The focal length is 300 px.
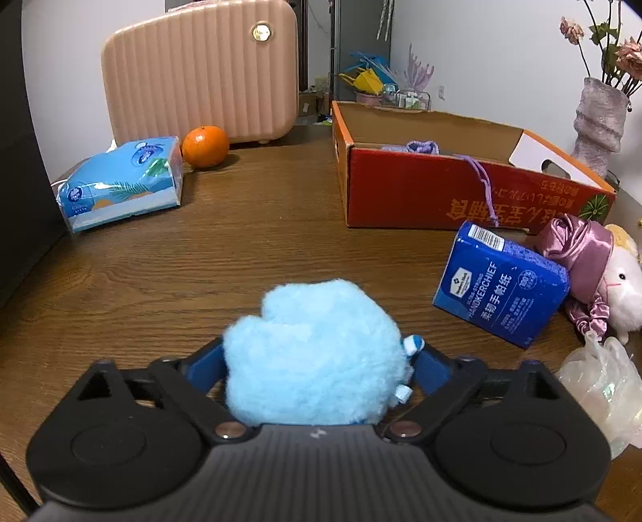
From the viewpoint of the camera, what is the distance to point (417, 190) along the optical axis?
0.220 m

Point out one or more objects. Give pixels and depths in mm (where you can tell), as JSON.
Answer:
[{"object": "blue handkerchief pack", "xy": [502, 285], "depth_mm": 144}, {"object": "pink suitcase", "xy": [201, 72], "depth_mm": 327}, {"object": "wooden table", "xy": [241, 249], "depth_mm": 228}, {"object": "clear plastic bag", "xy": [598, 386]}, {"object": "purple pouch", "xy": [421, 147], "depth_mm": 212}, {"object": "tissue pack", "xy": [120, 181], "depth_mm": 238}]

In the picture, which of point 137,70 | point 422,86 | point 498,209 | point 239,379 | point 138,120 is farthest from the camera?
point 422,86

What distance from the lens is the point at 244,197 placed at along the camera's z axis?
292mm

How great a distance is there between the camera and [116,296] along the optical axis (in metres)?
0.186

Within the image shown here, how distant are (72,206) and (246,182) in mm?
198

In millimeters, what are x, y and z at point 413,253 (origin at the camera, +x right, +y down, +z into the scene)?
(73, -12, 224)

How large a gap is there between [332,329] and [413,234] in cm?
15.0

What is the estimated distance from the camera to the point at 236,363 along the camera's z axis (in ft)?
0.389

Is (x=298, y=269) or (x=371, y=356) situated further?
(x=298, y=269)

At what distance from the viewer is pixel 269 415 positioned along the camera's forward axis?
4.15 inches

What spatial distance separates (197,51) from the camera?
0.305 m

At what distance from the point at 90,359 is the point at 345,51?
118.23 inches

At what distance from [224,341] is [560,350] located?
0.682ft

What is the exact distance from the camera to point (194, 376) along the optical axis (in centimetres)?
10.1

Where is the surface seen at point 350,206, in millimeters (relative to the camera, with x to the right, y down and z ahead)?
(24, -49, 233)

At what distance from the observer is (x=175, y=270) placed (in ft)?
0.684

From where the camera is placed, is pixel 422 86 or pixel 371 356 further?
pixel 422 86
